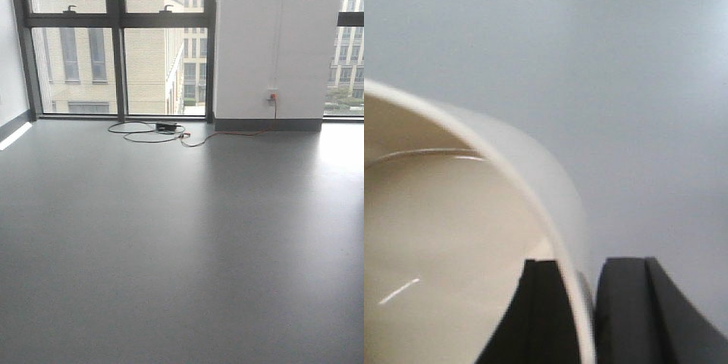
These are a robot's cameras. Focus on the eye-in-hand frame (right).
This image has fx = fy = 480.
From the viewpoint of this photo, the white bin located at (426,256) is 16.6 centimeters away.
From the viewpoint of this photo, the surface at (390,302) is 16.5 centimeters away.
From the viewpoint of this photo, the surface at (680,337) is 8.1 centimeters away.
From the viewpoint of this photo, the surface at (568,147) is 135.5 centimeters away.
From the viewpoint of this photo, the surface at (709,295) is 104.2 centimeters away.
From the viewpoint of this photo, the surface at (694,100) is 139.9 centimeters away.
